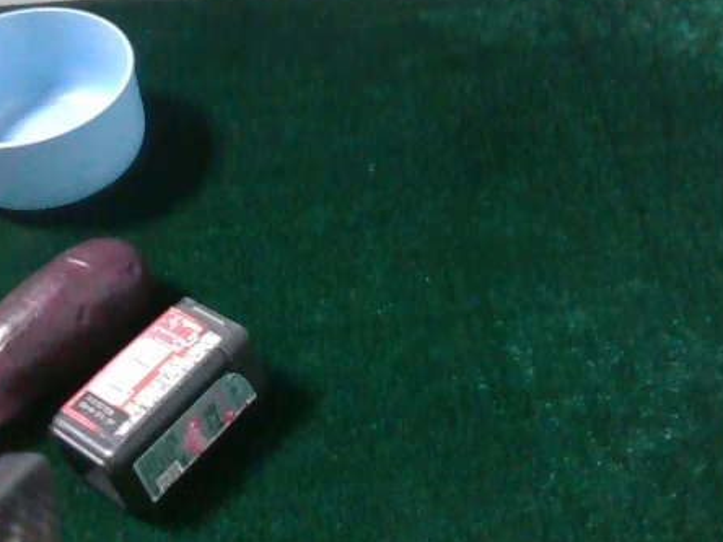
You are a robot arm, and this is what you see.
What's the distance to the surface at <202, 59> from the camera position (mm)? Roughly 612 millimeters.
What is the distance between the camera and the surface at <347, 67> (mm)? Roughly 598 millimeters.
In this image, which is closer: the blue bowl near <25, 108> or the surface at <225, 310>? The surface at <225, 310>.
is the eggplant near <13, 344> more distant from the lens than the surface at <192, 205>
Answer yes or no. No.
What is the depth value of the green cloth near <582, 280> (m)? Roughly 0.476 meters.
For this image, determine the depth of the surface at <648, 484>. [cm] Roughly 40.2 centimeters.
